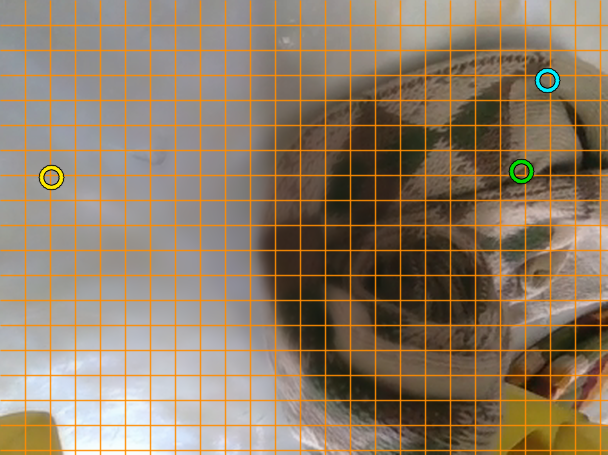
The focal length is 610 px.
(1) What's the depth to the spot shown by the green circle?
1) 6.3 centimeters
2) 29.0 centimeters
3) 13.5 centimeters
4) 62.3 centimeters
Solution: 3) 13.5 centimeters
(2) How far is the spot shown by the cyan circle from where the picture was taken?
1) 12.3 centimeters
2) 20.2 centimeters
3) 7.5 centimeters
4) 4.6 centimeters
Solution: 1) 12.3 centimeters
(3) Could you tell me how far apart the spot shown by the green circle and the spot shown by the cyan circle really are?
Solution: 2.1 centimeters
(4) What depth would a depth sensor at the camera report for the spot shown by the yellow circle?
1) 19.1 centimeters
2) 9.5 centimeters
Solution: 2) 9.5 centimeters
